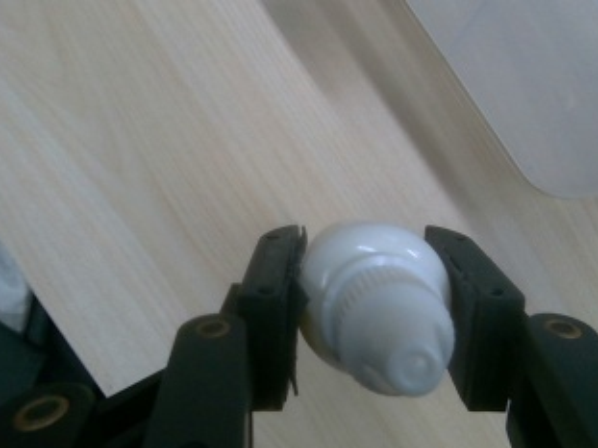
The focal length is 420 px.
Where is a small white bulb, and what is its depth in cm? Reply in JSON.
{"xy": [377, 304], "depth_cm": 7.0}
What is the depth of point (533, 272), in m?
0.201
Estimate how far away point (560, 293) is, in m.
0.202
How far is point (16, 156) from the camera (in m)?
0.187
